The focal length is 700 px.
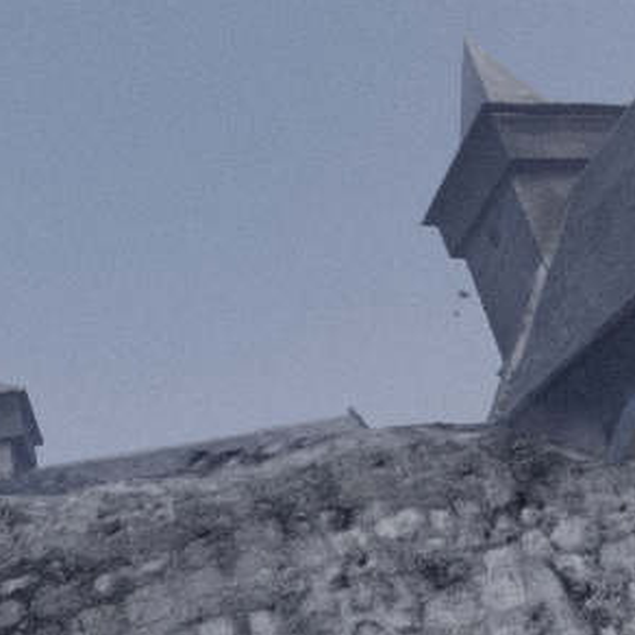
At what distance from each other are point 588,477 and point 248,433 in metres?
25.0

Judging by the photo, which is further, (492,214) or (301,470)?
(492,214)

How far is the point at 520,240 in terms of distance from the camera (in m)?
17.8

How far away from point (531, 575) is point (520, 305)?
16.4m

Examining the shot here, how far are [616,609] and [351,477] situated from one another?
972 mm

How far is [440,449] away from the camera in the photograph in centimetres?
239

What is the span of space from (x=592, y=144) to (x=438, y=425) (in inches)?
717

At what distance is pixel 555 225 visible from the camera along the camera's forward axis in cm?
1761

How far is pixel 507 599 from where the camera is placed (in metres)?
2.10

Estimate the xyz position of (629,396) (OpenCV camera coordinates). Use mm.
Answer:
(4907, 1285, 10696)

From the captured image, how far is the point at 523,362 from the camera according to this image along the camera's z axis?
1504cm

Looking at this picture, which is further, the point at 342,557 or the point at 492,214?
the point at 492,214

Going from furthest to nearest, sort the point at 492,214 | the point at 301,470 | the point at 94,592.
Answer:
the point at 492,214 → the point at 301,470 → the point at 94,592

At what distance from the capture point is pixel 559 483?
7.66 ft

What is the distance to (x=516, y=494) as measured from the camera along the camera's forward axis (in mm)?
2314

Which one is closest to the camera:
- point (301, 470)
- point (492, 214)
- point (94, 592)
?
point (94, 592)

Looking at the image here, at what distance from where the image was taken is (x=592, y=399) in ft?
38.4

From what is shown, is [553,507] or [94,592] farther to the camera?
[553,507]

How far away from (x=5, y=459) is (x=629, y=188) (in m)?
20.0

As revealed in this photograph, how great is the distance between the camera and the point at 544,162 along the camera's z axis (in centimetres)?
1819

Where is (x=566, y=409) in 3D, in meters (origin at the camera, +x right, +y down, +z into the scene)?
(4.54, 1.73, 12.40)

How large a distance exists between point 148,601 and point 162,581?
0.23 ft

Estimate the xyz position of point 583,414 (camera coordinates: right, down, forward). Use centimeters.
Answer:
(469, 174, 1194)
